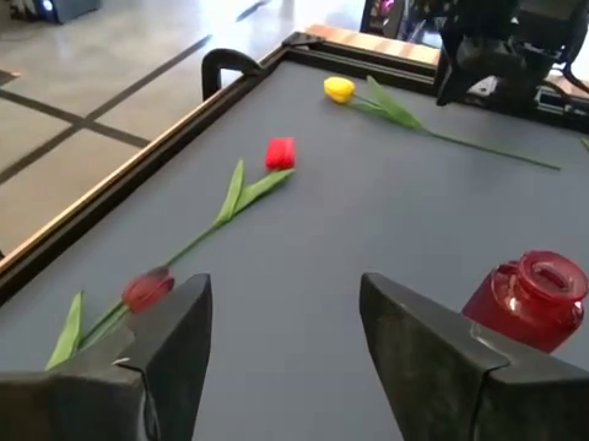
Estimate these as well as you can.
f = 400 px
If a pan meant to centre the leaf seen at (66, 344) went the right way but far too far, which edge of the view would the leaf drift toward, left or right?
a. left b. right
b
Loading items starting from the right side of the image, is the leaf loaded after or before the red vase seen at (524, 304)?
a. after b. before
a
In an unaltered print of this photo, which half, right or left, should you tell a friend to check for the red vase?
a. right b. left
a
